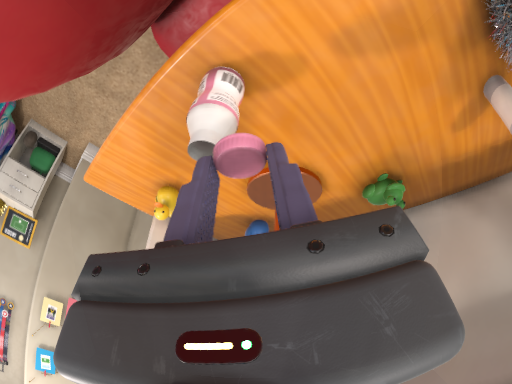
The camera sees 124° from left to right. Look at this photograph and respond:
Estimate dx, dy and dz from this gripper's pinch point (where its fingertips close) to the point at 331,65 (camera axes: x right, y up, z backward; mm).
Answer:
(86, 110, -59)

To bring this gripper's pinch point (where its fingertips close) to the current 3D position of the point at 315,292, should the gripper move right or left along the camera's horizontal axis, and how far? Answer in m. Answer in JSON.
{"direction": "right", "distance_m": 0.022}

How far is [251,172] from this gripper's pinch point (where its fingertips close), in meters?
0.009

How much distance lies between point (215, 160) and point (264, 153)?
29 mm

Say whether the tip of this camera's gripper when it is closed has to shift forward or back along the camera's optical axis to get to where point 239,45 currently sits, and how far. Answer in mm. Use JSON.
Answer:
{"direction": "forward", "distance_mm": 48}

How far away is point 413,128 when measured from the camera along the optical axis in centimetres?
26.4

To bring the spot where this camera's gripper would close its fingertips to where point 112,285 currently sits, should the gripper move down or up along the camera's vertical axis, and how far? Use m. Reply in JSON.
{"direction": "down", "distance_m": 0.047}

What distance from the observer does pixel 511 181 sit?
11.29 inches

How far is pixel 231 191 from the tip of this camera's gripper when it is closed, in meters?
0.28

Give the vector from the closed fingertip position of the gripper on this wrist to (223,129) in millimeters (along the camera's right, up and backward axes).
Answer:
(-17, 32, -36)

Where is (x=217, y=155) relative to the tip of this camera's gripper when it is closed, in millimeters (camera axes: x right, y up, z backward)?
(-13, 2, 15)

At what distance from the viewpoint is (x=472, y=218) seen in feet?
1.09

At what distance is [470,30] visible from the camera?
131mm

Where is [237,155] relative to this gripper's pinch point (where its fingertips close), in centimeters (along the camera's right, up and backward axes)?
(-0.2, 0.2, 1.4)

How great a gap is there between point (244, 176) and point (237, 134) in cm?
3.1

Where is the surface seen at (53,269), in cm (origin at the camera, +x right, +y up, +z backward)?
(-123.4, -47.2, -102.0)

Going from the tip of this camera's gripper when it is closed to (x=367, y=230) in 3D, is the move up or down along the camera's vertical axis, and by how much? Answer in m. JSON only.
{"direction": "down", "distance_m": 0.029}

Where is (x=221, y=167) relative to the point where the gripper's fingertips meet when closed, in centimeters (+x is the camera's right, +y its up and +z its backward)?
(-1.2, -0.4, 0.7)

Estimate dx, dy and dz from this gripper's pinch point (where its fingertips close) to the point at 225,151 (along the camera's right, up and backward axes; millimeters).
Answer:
(-8, 4, 18)

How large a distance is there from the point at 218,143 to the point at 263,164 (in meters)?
0.03
